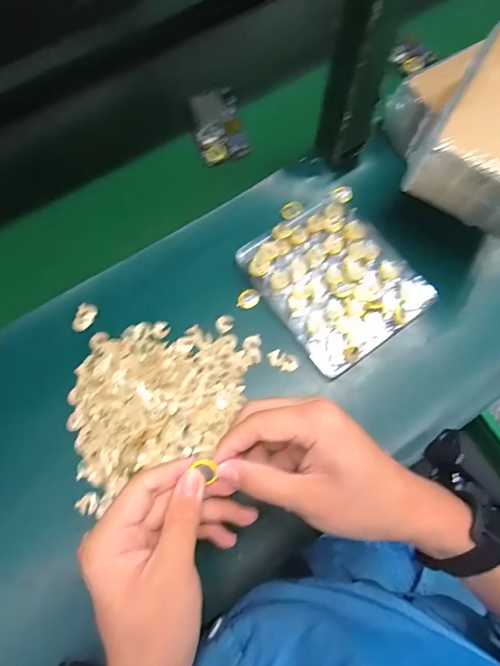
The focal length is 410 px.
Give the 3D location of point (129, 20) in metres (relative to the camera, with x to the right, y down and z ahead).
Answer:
(-0.168, -0.438, 0.568)

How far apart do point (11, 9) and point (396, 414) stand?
26.11 inches

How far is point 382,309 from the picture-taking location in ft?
1.418

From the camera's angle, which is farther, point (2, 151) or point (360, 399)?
point (2, 151)

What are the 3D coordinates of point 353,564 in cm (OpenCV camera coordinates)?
(11.8, 26.5, 46.4)

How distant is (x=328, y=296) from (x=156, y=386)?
8.07 inches

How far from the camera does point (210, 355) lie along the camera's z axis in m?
0.433

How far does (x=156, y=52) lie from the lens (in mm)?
609

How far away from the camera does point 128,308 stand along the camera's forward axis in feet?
1.582

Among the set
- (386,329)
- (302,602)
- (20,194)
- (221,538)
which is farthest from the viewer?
(20,194)

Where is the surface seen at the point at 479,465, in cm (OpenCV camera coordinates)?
(17.7, 10.2, 31.3)

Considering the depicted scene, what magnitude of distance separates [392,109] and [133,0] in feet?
1.273

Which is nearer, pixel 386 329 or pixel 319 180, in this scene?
pixel 386 329

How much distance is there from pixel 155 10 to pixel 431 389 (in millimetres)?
629

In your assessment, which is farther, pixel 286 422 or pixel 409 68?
pixel 409 68

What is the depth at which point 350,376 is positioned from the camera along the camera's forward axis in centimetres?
43.1

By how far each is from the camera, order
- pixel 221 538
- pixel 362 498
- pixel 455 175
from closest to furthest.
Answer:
pixel 362 498 → pixel 221 538 → pixel 455 175

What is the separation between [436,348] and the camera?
0.450 metres

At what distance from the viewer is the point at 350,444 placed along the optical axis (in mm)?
260

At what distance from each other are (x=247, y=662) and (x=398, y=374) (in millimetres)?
295

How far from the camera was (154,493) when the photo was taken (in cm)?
27.2

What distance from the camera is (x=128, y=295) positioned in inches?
18.95

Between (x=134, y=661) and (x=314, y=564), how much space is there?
0.279 m
